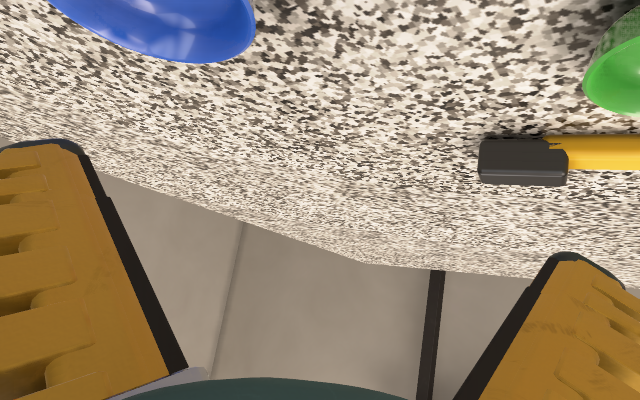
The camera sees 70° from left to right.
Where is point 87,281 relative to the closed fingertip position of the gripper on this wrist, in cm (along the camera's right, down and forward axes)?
(-3.5, 0.1, -4.8)

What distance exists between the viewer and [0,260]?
6.9 centimetres

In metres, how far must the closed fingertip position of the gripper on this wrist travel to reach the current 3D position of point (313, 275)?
1.931

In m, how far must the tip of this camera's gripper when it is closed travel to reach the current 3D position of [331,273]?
1.874

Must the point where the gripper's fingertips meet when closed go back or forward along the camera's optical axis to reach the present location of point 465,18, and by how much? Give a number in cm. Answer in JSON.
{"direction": "forward", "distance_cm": 8.5}

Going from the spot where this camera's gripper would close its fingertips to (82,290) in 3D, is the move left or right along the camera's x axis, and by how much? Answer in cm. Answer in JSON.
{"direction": "left", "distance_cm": 3.5}

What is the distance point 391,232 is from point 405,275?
3.542ft

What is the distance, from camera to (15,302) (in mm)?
65

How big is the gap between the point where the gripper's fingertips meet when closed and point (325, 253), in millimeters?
1912

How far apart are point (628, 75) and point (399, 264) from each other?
0.933 m

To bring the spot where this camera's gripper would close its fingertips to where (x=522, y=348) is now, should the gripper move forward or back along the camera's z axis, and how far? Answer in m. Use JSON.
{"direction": "back", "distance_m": 0.037}

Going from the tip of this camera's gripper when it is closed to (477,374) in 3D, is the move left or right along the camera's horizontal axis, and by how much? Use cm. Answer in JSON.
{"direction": "right", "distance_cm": 2.7}

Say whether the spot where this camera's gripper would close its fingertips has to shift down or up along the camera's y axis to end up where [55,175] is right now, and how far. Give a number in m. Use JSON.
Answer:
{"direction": "up", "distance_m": 0.017}

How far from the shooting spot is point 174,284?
207.0cm

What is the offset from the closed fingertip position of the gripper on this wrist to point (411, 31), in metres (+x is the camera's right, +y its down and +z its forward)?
(0.045, -0.093, 0.100)

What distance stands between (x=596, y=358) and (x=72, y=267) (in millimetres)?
92

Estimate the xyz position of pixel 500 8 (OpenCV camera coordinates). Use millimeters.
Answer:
(76, -81, 193)

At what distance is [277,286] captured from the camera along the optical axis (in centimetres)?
213.0

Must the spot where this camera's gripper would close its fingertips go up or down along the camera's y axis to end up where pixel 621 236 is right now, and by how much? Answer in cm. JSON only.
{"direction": "down", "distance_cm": 2.9}

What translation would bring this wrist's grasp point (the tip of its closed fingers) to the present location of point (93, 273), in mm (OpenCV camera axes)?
(-35, 0, -46)
